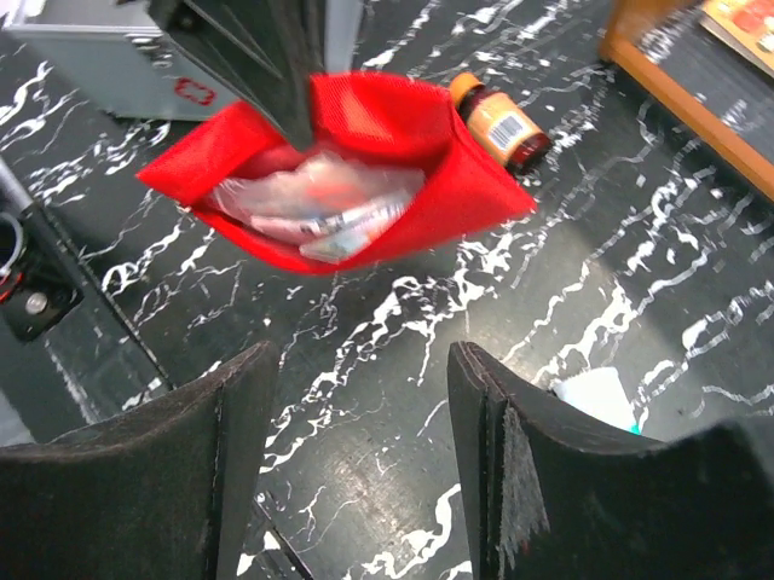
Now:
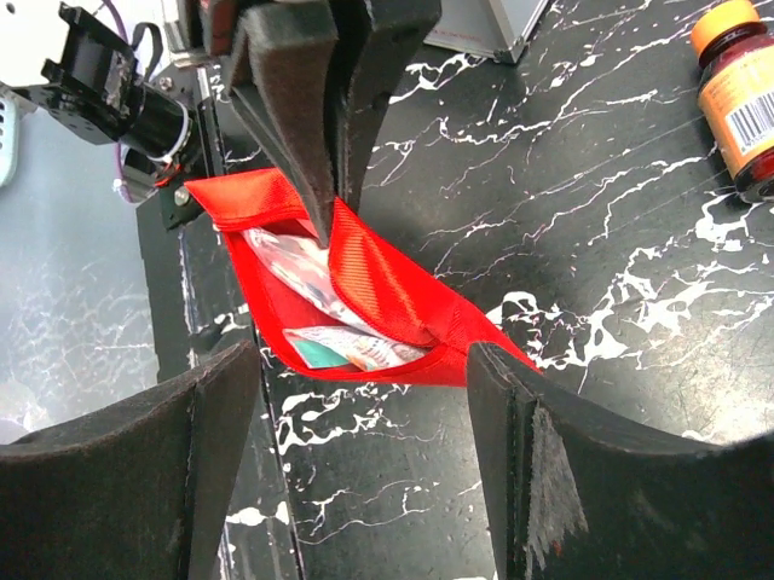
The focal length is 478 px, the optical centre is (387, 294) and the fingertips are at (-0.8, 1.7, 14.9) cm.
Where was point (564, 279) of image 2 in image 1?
[428, 259]
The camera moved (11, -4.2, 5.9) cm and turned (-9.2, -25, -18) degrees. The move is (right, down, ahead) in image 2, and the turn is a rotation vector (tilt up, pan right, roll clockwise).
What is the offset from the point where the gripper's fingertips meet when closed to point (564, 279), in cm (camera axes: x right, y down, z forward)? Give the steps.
Same point in image 1: (428, 259)
Lens distortion: small
Corrected for the turn = (428, 259) rotated by (9.2, 25, 18) degrees = (687, 223)
Disparity in x = 687 - 564 = 123 px
Pixels from centre = 687 - 387 = 300 px
Depth = (focal length · move right - pixels from centre · move ahead) / disparity = (478 · 11 - 300 · 5.9) / 123 = (5258 - 1770) / 123 = 3488 / 123 = 28.4 cm
Right of the camera = (x - centre x) · depth / focal length = (564 - 387) · 28.4 / 478 = 10.5 cm
Down from the camera = (y - centre y) · depth / focal length = (279 - 294) · 28.4 / 478 = -0.9 cm
From the fingertips = (right, down, depth) - fingertips = (10.5, -0.9, 28.4) - (-0.8, 1.7, 14.9) = (11.3, -2.6, 13.5) cm
Is that point where the fingertips would close? no
